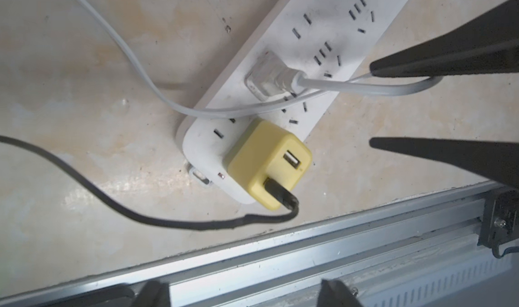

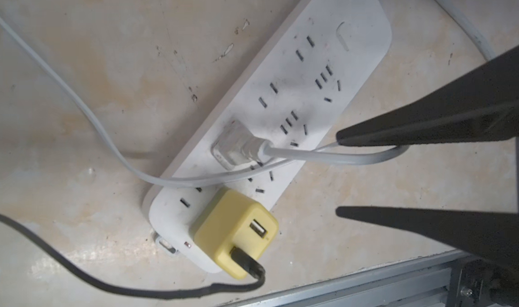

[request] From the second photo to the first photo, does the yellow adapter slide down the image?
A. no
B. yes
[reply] A
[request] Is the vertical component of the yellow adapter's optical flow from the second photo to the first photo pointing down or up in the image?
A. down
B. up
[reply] B
